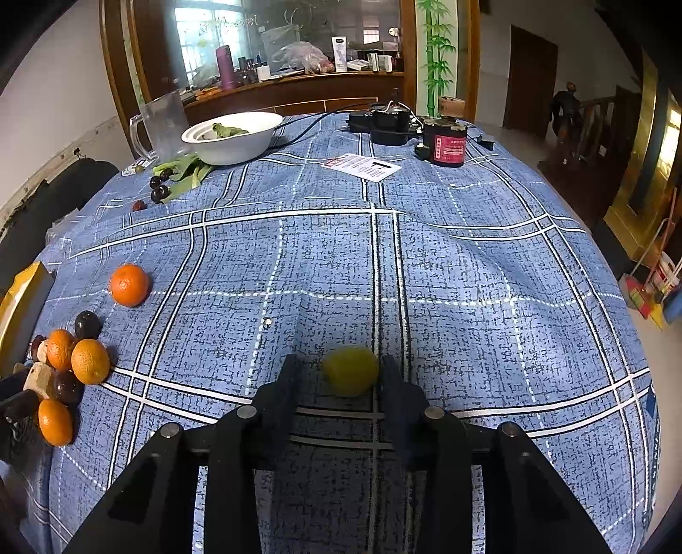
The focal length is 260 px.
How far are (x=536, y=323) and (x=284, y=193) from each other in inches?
9.52

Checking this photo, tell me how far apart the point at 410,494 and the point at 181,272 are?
21.7cm

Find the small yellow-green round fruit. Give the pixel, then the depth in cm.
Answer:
(350, 370), 11.0 cm

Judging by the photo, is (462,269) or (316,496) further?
(462,269)

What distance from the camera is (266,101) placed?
805 mm

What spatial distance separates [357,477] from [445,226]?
18.9 centimetres

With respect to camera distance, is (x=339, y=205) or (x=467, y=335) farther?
(x=339, y=205)

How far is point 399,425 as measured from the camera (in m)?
0.076

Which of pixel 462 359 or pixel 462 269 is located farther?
pixel 462 269

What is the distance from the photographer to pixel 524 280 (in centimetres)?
14.7

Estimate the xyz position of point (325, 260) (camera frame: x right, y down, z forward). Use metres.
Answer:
(-0.008, -0.023, 0.180)

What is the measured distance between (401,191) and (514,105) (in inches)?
184.54

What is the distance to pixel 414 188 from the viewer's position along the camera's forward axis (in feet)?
0.773

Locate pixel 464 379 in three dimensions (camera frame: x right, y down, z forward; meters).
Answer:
(0.064, 0.043, 0.116)

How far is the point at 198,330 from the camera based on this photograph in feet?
0.494

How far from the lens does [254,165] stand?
0.990 feet

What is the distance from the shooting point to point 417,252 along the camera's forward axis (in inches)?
6.68

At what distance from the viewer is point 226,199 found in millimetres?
249
